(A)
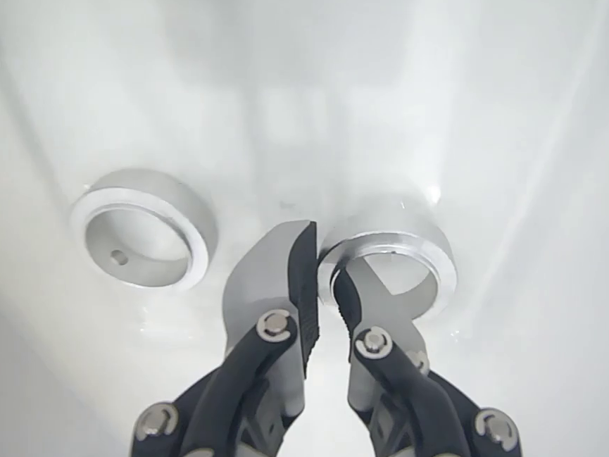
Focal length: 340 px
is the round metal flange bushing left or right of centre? left
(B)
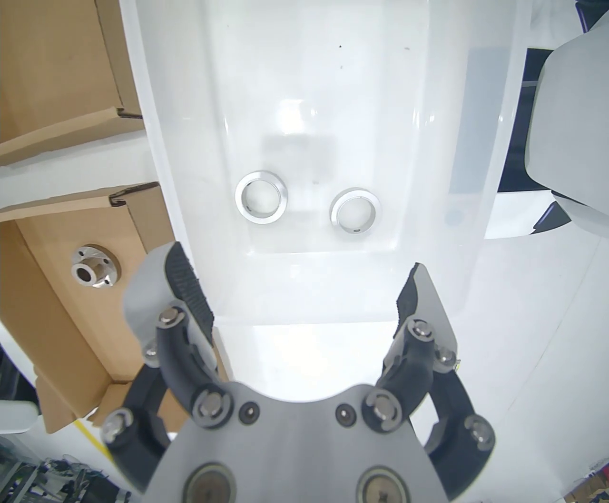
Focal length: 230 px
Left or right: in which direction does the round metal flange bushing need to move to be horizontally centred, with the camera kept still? right
